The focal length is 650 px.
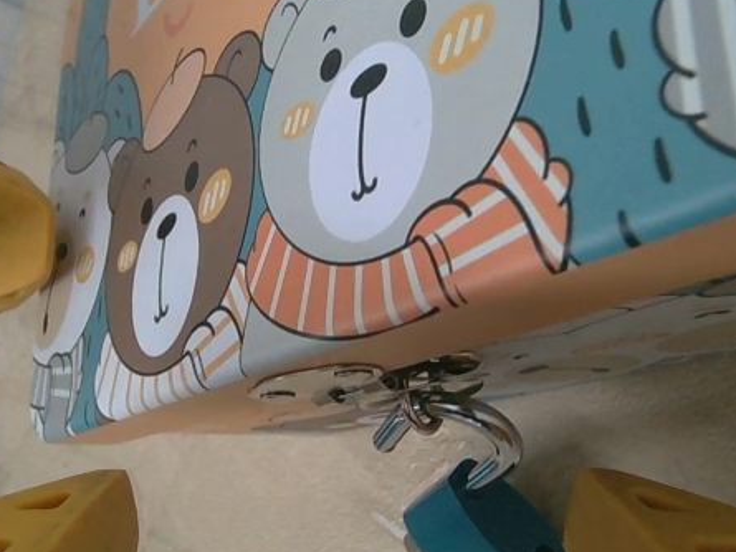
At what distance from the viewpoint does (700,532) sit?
7.4cm

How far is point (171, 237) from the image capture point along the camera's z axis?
4.00 inches

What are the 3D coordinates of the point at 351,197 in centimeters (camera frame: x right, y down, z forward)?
(-0.2, -0.9, 7.1)

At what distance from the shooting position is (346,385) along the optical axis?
3.45 inches

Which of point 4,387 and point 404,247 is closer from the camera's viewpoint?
point 404,247

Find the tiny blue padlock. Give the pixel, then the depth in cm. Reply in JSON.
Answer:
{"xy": [483, 536], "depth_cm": 10.9}

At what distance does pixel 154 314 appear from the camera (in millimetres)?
101

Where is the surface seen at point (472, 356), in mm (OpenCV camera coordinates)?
(14, 10, 85)

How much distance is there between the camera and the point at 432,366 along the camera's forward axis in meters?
0.09

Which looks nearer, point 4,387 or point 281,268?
point 281,268

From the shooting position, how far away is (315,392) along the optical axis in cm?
9.2

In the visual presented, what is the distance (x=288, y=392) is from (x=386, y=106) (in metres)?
0.04

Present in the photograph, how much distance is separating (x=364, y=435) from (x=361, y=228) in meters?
0.11

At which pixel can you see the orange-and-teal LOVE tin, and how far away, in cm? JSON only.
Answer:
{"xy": [483, 121], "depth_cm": 5.9}

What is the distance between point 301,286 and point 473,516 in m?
0.06

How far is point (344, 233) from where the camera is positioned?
71mm

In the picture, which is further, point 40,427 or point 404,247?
point 40,427

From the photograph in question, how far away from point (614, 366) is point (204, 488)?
0.512ft

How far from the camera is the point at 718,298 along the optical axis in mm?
68
